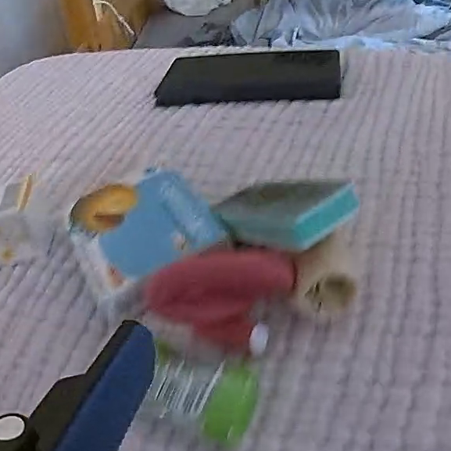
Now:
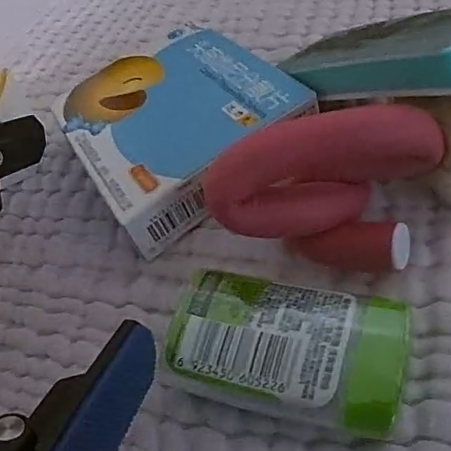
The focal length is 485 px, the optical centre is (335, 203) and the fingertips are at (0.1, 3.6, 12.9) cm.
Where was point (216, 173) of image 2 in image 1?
[152, 282]
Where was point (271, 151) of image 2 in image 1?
[184, 275]
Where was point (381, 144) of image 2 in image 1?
[251, 278]
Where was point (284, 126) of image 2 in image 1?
[194, 259]
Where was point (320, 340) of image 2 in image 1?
[195, 388]
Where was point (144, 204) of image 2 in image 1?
[113, 293]
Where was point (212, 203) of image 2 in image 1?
[149, 299]
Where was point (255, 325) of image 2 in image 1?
[164, 374]
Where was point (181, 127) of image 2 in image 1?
[144, 244]
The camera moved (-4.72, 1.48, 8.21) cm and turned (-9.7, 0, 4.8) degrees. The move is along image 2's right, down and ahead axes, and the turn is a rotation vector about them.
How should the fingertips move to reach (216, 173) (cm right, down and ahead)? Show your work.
Match in image 1: (152, 282)
Lens distortion: too large to triangulate
Depth ≈ 11.4 cm
Right of the camera = (x − centre x) × depth / focal length = (216 − 335) × 11.4 / 485 = -2.8 cm
Down from the camera = (y − centre y) × depth / focal length = (173 − 203) × 11.4 / 485 = -0.7 cm
Offset = (right, down, depth) − fingertips = (-2.8, -0.7, 11.4) − (0.1, 3.6, 12.9) = (-2.9, -4.3, -1.5) cm
If I closed now, would that point be between the fingertips? no
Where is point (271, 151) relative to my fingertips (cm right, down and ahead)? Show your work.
Match in image 1: (184, 275)
Lens distortion: too large to triangulate
Depth ≈ 11.4 cm
Right of the camera = (x − centre x) × depth / focal length = (271 − 335) × 11.4 / 485 = -1.5 cm
Down from the camera = (y − centre y) × depth / focal length = (151 − 203) × 11.4 / 485 = -1.2 cm
Offset = (right, down, depth) − fingertips = (-1.5, -1.2, 11.4) − (0.1, 3.6, 12.9) = (-1.6, -4.8, -1.5) cm
If I closed now, would that point be between the fingertips? no
